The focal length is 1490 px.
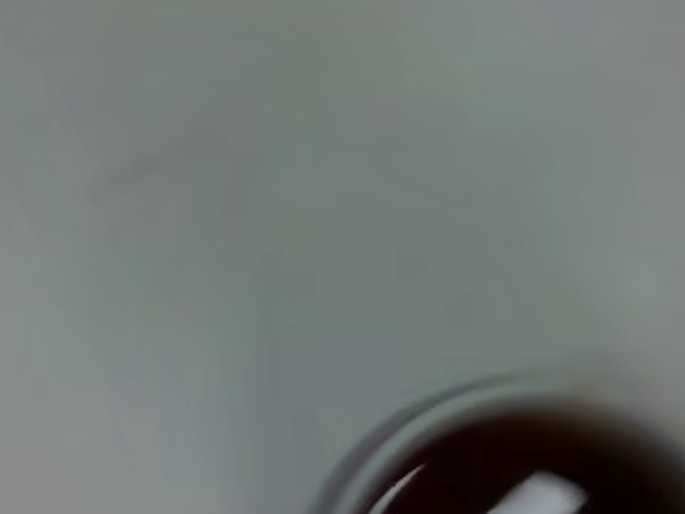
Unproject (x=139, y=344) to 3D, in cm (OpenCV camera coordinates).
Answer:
(-4.6, 2.0, 33.8)

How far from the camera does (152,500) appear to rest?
1.081ft

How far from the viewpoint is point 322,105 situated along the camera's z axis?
35.0cm

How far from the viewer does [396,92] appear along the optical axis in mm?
351

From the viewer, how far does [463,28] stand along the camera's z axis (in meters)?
0.35

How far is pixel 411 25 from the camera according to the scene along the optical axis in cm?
35.5

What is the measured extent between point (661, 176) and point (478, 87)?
47 millimetres

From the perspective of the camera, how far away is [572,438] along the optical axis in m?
0.32

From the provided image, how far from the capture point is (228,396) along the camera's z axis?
33.5 cm

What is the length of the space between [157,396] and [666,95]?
13.7 centimetres

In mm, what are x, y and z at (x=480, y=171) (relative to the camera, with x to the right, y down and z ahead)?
(32, -20, 346)

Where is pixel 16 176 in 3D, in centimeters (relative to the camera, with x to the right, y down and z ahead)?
(-7.6, -1.9, 34.7)

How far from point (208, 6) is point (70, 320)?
0.08m

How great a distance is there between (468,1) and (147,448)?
12.9 centimetres

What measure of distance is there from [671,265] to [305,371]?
86 millimetres

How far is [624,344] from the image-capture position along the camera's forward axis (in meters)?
0.34

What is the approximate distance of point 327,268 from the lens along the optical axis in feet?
1.12
